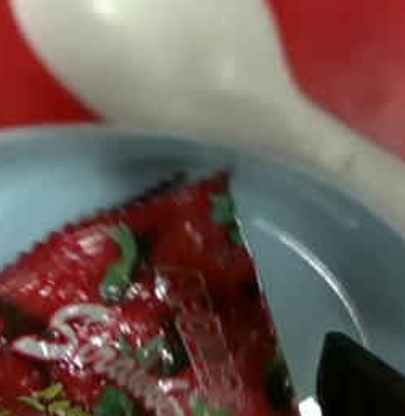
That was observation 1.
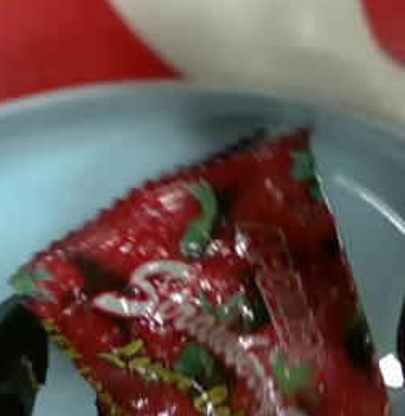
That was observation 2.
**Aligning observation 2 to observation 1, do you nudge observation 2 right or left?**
Left

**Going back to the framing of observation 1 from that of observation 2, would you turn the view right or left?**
Right

